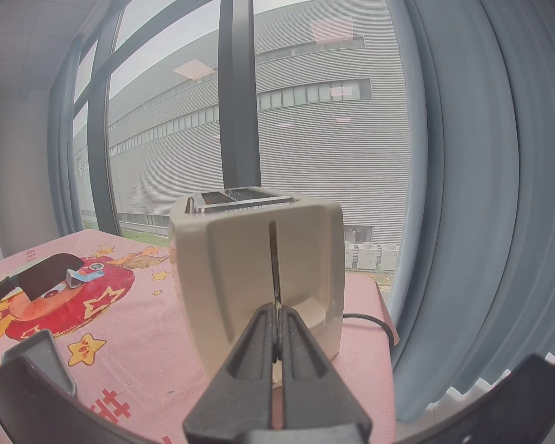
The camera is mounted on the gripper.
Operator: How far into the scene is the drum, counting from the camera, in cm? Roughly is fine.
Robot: No drum in view, so I can't say.
